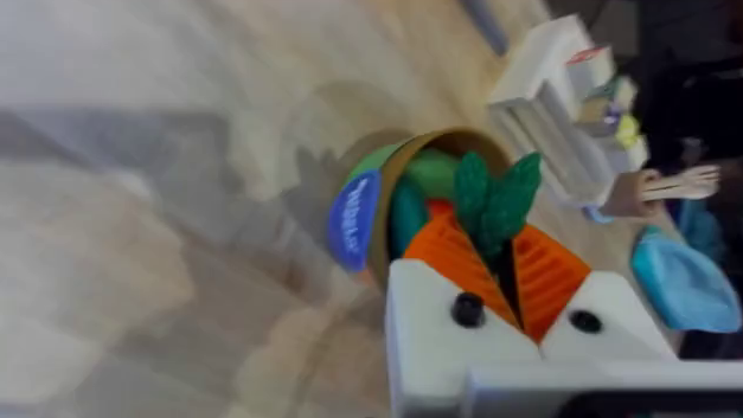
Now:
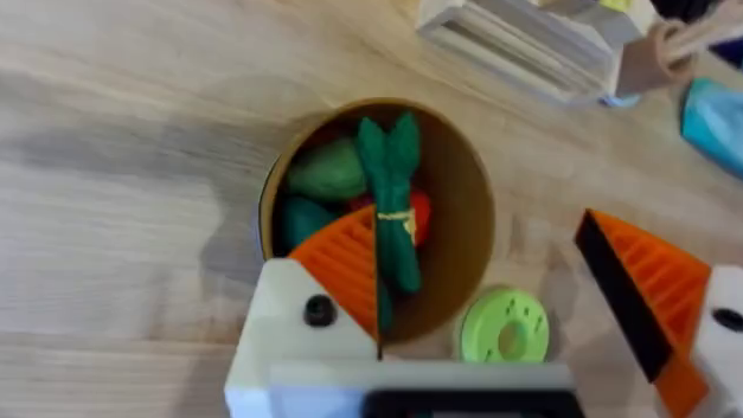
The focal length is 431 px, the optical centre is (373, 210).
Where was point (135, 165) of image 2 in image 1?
[276, 112]
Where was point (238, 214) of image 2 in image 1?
[326, 181]
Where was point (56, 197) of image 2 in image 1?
[215, 110]
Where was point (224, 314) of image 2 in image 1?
[286, 253]
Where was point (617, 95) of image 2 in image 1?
[600, 211]
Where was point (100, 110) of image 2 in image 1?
[270, 63]
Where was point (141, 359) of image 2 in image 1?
[215, 262]
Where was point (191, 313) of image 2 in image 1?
[264, 241]
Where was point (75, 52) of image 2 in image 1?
[273, 17]
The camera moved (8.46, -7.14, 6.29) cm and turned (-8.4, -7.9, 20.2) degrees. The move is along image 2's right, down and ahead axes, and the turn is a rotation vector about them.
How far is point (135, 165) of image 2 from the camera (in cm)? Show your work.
Match in image 1: (276, 112)
Lens distortion: small
Corrected for the turn = (276, 112) rotated by (8.4, 7.9, -20.2) degrees = (294, 78)
Parallax in x = 294 - 135 = 159 px
Pixels from centre = 294 - 373 = -79 px
Depth = (focal length * move right - pixels from centre * move ahead) / parallax = (431 * 8.46 - (-79) * 6.29) / 159 = (3646.26 - (-496.91)) / 159 = 4143.17 / 159 = 26.1 cm
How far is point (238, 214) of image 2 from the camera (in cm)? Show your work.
Match in image 1: (326, 181)
Lens distortion: small
Corrected for the turn = (326, 181) rotated by (8.4, 7.9, -20.2) degrees = (366, 126)
Parallax in x = 366 - 238 = 128 px
Pixels from centre = 366 - 373 = -7 px
Depth = (focal length * move right - pixels from centre * move ahead) / parallax = (431 * 8.46 - (-7) * 6.29) / 128 = (3646.26 - (-44.03)) / 128 = 3690.29 / 128 = 28.8 cm
